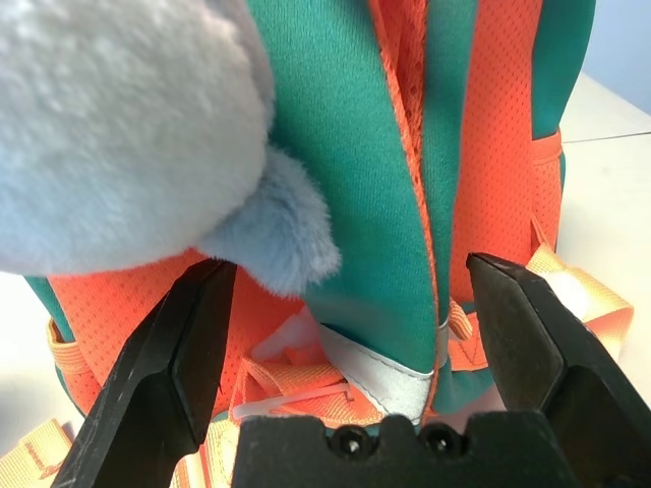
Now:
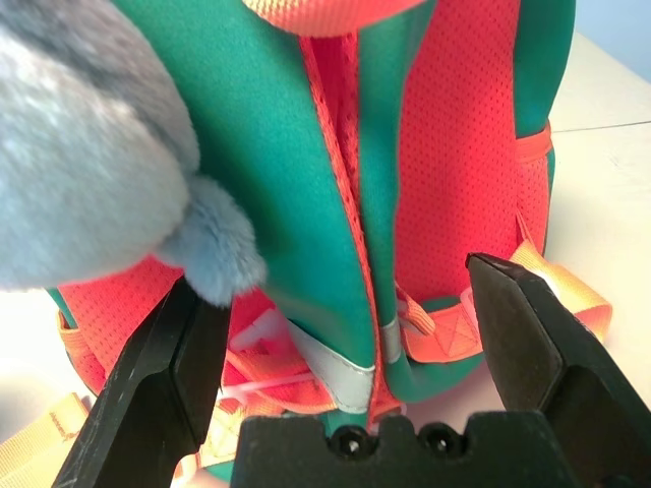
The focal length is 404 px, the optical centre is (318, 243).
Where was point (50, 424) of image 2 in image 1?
[26, 456]
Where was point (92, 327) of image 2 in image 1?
[92, 341]
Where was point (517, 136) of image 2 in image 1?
[533, 137]
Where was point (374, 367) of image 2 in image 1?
[433, 372]
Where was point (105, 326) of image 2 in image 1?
[108, 339]
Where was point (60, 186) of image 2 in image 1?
[154, 115]
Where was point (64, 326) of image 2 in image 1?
[57, 340]
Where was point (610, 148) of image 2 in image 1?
[595, 161]
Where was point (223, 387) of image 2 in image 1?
[245, 405]
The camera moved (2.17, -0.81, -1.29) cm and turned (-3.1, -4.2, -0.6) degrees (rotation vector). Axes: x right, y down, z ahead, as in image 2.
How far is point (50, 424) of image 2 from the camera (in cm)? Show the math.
In image 1: (26, 456)
Lens distortion: small
With the camera's turn undone = (26, 456) rotated by (3.1, 4.2, 0.6) degrees = (74, 417)
Parallax in x = 74 - 50 = 24 px
Pixels from centre = 74 - 318 = -244 px
Depth = (focal length * move right - pixels from centre * move ahead) / parallax = (404 * 2.17 - (-244) * (-1.29)) / 24 = (876.68 - 314.76) / 24 = 561.92 / 24 = 23.4 cm
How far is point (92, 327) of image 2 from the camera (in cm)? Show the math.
In image 1: (92, 341)
Lens distortion: small
With the camera's turn undone = (92, 341) rotated by (3.1, 4.2, 0.6) degrees = (131, 313)
Parallax in x = 131 - 92 = 39 px
Pixels from centre = 131 - 318 = -187 px
Depth = (focal length * move right - pixels from centre * move ahead) / parallax = (404 * 2.17 - (-187) * (-1.29)) / 39 = (876.68 - 241.23) / 39 = 635.45 / 39 = 16.3 cm
